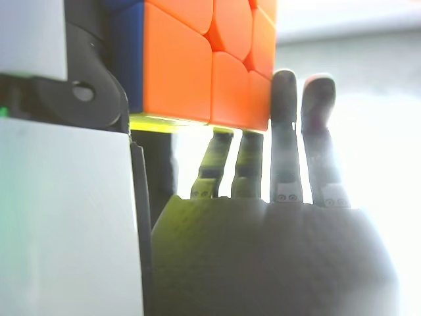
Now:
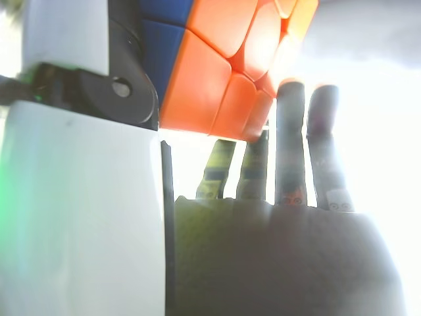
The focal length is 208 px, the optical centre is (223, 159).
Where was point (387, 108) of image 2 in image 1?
[409, 134]
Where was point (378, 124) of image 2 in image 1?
[400, 149]
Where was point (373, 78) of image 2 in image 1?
[396, 103]
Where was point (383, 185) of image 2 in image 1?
[405, 210]
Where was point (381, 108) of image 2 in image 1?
[403, 133]
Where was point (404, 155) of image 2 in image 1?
out of view
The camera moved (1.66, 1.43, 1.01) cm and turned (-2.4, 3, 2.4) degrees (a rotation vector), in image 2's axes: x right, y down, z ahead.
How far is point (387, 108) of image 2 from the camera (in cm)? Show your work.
Match in image 1: (409, 134)
Lens distortion: too large to triangulate
Estimated depth ≈ 30.9 cm
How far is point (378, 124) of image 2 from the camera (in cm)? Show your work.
Match in image 1: (400, 149)
Lens distortion: too large to triangulate
Estimated depth ≈ 31.5 cm
